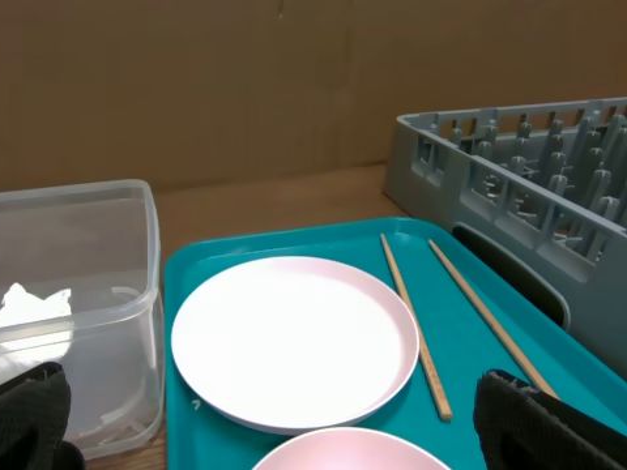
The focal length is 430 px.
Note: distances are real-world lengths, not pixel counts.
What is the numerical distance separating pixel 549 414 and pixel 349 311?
11.50 inches

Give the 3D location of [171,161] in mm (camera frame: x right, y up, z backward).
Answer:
(-197, 103, -575)

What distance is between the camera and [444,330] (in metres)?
0.360

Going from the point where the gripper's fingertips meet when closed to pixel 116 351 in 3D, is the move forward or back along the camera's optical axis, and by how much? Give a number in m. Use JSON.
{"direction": "forward", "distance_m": 0.128}

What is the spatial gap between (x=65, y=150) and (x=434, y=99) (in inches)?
21.37

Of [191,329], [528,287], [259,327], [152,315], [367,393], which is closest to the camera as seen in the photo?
[152,315]

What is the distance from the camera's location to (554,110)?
2.165 ft

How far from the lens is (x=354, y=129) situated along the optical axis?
2.153 feet

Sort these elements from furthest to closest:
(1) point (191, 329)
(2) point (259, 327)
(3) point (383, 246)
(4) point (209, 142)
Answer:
(4) point (209, 142), (3) point (383, 246), (2) point (259, 327), (1) point (191, 329)

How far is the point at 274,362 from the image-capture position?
316mm

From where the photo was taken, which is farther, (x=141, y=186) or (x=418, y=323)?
(x=418, y=323)

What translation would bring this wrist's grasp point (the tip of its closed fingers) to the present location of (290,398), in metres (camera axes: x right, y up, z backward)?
(-0.006, -0.077, -0.192)

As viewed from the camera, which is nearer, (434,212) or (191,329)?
(191,329)

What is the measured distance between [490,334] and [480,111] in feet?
1.219

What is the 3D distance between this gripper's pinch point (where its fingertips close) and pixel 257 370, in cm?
22.4

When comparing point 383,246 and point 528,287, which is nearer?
point 528,287

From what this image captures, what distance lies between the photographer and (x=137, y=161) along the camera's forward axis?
0.558 m

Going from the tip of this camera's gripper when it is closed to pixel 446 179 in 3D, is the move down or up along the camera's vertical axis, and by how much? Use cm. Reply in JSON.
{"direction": "up", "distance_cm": 9.5}

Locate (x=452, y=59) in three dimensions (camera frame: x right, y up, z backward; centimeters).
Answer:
(20.9, 26.6, -66.2)

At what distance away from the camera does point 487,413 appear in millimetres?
94

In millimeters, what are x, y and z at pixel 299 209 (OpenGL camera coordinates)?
(-19, 33, -553)

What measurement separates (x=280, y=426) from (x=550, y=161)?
555 millimetres

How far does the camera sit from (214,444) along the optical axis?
25.9 cm

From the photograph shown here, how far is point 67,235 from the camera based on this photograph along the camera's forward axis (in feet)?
1.142

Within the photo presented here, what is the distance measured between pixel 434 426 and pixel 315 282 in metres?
0.159

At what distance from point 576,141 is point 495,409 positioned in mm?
698

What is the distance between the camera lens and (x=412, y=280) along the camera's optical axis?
421 millimetres
